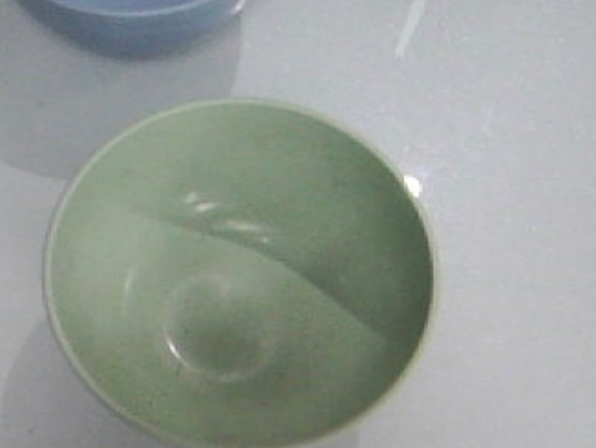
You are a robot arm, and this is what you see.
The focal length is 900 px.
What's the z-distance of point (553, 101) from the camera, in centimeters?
42.4 centimeters.
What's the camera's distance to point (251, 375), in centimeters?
34.3 centimeters.
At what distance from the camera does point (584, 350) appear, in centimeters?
37.2 centimeters.
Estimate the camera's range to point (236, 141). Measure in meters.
0.338 meters.
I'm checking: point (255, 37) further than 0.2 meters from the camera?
Yes.
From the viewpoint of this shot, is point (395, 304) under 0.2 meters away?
No.
